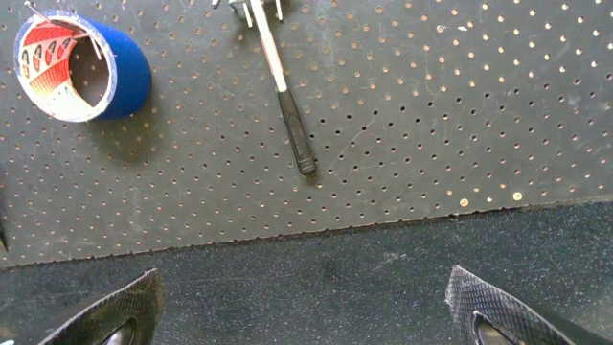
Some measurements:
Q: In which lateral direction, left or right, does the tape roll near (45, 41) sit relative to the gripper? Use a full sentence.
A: To center on the tape roll near (45, 41), the arm must translate left.
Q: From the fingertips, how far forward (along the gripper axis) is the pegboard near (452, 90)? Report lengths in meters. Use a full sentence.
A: Looking down the gripper's axis, the fingertips are behind the pegboard near (452, 90) by 0.215 m.
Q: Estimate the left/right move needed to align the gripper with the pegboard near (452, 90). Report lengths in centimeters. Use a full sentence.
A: The left/right gap between the gripper fingers and the pegboard near (452, 90) measures 12.9 cm to the right.
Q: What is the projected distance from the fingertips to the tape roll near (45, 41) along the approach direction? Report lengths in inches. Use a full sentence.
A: Projected onto the approach axis, the distance from the fingertips to the tape roll near (45, 41) comes to 8.3 in.
